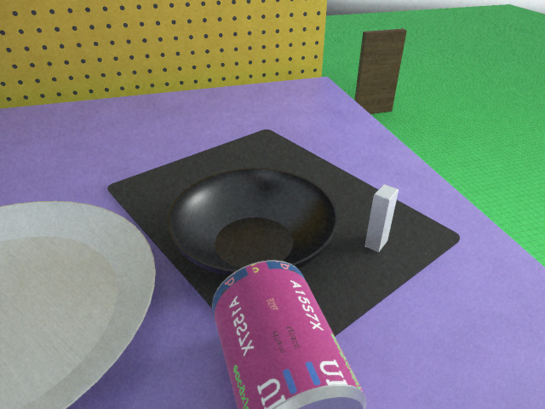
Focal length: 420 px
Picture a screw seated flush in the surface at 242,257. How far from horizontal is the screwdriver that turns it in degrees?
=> 90
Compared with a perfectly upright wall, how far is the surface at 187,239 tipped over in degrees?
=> 49
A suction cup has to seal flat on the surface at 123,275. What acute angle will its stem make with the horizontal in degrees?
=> 64
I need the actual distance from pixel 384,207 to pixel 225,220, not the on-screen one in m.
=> 0.165
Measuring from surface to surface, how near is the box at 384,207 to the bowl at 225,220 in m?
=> 0.031
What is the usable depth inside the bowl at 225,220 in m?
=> 0.037
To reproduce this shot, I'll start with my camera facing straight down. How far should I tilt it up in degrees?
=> 54
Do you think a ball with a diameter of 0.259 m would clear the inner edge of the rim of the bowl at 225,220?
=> Nope.
